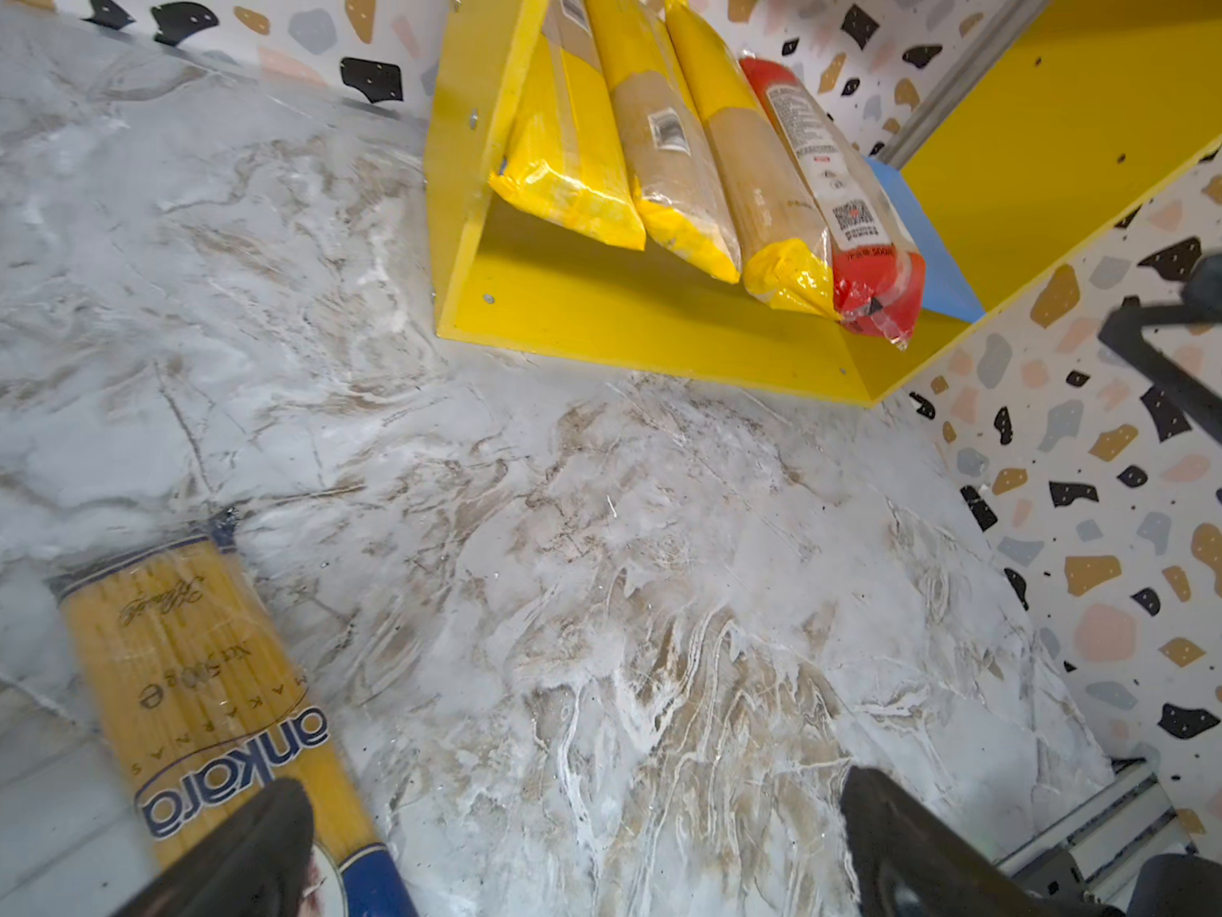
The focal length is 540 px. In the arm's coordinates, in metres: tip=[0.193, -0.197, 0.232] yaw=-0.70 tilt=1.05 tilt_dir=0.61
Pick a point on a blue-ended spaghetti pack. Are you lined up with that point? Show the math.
Blue-ended spaghetti pack: pixel (198, 663)
Spot straight below the gripper: (386, 837)
Gap right in the image ≈ -0.097 m
Gap up in the image ≈ 0.064 m
Image right, in the arm's axes = (cos(yaw), sin(yaw)) = (cos(-0.70), sin(-0.70)) = (0.765, -0.644)
Image up, in the arm's axes = (-sin(yaw), cos(yaw)) = (0.644, 0.765)
Move = gap right × image right + gap up × image up = -0.097 × (0.765, -0.644) + 0.064 × (0.644, 0.765) = (-0.033, 0.111) m
Target = tip + move = (0.193, -0.197) + (-0.033, 0.111) = (0.160, -0.086) m
Length of the move = √((-0.033)² + 0.111²) = 0.116 m
Lined up (within 0.02 m)? 0.116 ≥ 0.02, so no
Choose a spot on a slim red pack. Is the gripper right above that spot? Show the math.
Slim red pack: pixel (843, 208)
Spot straight below the gripper: (386, 837)
Gap right in the image ≈ 0.227 m
Gap up in the image ≈ 0.358 m
Image right, in the arm's axes = (cos(yaw), sin(yaw)) = (cos(-0.70), sin(-0.70)) = (0.765, -0.644)
Image up, in the arm's axes = (-sin(yaw), cos(yaw)) = (0.644, 0.765)
Move = gap right × image right + gap up × image up = 0.227 × (0.765, -0.644) + 0.358 × (0.644, 0.765) = (0.404, 0.128) m
Target = tip + move = (0.193, -0.197) + (0.404, 0.128) = (0.597, -0.069) m
Length of the move = √(0.404² + 0.128²) = 0.424 m
Lined up (within 0.02 m)? 0.424 ≥ 0.02, so no
